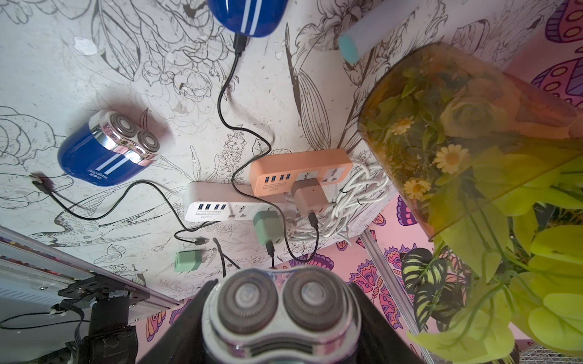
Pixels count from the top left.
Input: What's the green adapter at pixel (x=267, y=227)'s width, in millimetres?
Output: 45 millimetres
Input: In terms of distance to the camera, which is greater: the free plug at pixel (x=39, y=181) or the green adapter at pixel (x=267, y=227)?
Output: the green adapter
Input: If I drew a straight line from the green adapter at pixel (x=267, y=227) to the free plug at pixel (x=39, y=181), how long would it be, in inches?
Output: 10.2 inches
